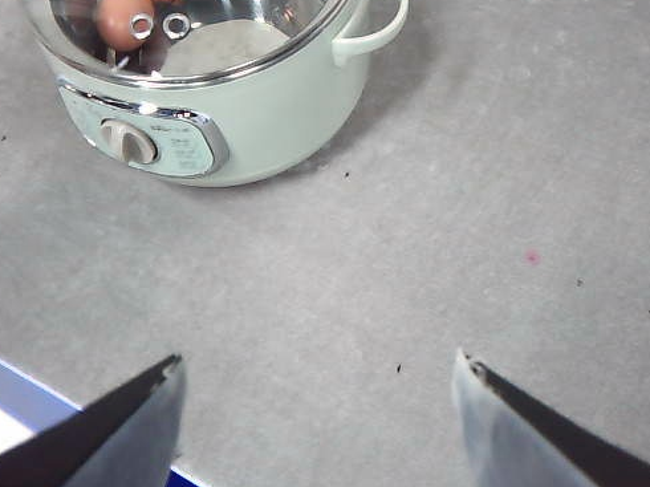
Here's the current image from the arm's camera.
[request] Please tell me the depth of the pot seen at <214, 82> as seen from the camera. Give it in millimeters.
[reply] Approximately 371 mm.
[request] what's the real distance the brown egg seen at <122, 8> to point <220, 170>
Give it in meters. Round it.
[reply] Approximately 0.15 m.
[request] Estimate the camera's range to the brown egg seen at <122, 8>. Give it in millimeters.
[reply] Approximately 460 mm.
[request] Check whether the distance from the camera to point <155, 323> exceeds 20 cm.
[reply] Yep.
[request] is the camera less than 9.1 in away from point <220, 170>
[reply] Nope.
